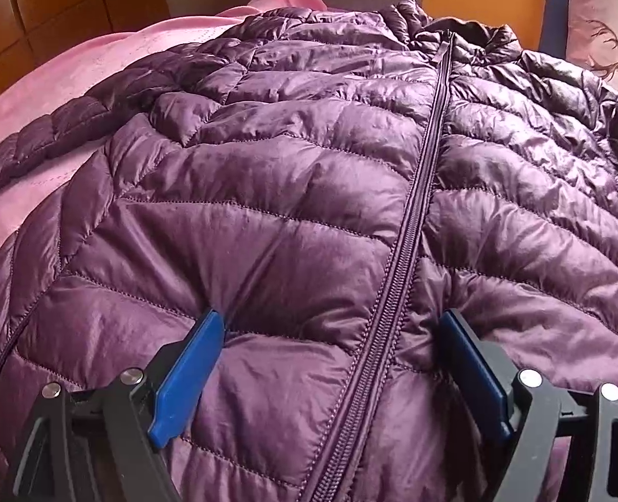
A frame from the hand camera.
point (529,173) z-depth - 131 mm
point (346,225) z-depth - 121 mm
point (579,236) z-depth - 111 mm
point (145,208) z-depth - 132 mm
